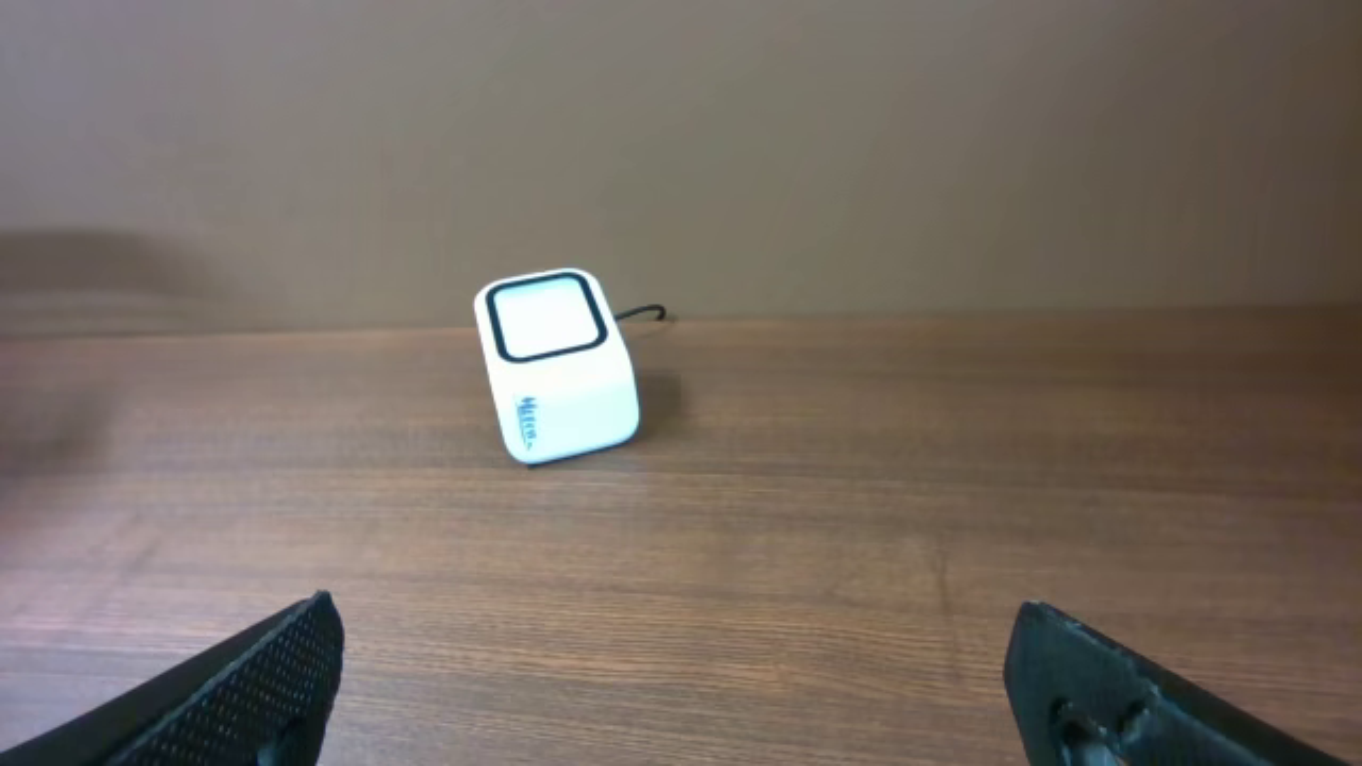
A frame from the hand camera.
> Give me the depth of the white cube scanner.
[1] 43.0 centimeters
[2] 71.0 centimeters
[3] 26.0 centimeters
[1]
> How wide is the white cube scanner, so I know how far to open the claw?
[1] 8.5 centimeters
[2] 14.3 centimeters
[1]
